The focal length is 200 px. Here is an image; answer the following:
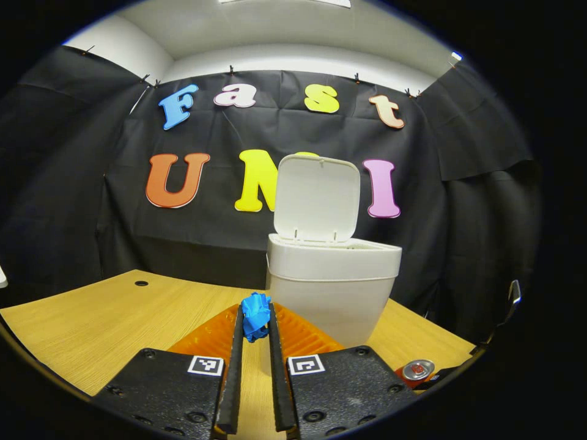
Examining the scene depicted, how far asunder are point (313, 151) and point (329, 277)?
26.90 inches

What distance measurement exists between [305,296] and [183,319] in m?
0.359

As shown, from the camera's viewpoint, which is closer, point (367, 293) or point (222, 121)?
point (367, 293)

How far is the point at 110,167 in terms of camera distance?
0.548m

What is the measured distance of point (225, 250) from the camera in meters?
0.645

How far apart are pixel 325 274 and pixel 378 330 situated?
1.207 ft

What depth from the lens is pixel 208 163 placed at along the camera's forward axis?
69.7 cm

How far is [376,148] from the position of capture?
77.6 centimetres

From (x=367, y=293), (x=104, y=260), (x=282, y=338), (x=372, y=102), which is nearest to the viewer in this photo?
(x=282, y=338)

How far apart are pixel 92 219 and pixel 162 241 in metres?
0.375

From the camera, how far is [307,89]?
31.06 inches

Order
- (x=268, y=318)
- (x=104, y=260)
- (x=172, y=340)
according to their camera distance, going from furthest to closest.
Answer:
(x=104, y=260)
(x=172, y=340)
(x=268, y=318)

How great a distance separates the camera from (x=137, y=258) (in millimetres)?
600

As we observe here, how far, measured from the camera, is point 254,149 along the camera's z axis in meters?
0.725

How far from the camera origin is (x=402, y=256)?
2.486ft

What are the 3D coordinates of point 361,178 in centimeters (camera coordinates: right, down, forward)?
(27.7, -18.9, 73.9)

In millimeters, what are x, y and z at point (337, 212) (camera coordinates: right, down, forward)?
(92, -17, 396)

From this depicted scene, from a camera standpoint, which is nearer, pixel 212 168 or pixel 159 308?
pixel 159 308

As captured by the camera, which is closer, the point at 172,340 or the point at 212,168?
the point at 172,340

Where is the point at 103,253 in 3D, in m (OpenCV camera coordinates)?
(-0.822, 0.170, 0.534)

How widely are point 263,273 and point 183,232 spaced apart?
341mm

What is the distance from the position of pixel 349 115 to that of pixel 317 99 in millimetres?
178

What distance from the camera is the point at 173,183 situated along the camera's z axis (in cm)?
66.1
